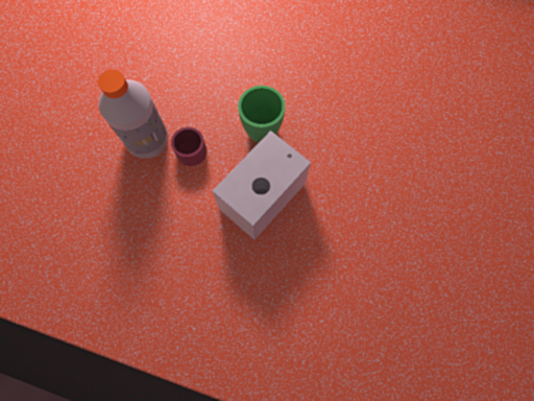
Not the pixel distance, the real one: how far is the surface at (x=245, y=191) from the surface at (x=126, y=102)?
17.3 centimeters
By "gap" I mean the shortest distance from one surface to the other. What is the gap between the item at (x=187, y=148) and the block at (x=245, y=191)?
6.7 centimeters
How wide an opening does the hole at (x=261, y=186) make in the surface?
2.3 centimeters
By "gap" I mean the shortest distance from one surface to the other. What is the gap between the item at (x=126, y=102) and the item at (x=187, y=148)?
1.5 centimeters
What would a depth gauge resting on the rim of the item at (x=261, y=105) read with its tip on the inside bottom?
6.3 centimeters
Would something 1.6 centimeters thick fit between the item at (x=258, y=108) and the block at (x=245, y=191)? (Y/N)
N
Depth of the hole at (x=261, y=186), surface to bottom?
4.3 centimeters
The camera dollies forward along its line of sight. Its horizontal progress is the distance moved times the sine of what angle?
18 deg
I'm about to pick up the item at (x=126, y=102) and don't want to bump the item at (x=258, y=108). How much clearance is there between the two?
10.6 centimeters
